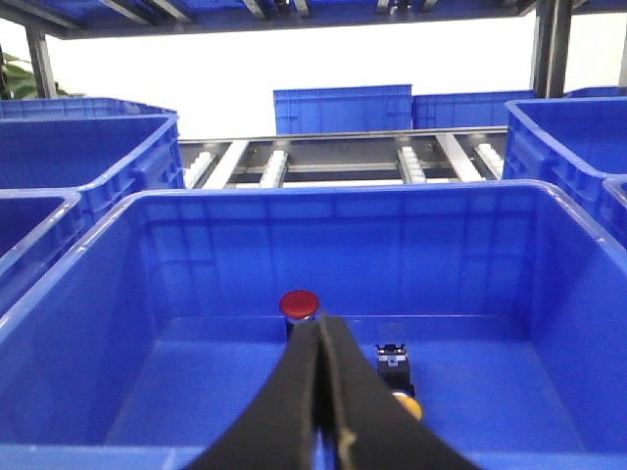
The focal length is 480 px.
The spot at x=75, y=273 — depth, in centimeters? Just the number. 38.0
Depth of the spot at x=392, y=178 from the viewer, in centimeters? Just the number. 109.6
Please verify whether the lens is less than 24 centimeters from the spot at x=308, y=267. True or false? False
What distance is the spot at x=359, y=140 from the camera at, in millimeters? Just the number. 1093
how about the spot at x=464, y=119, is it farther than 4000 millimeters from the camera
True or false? False
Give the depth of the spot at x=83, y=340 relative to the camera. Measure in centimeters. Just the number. 38.6
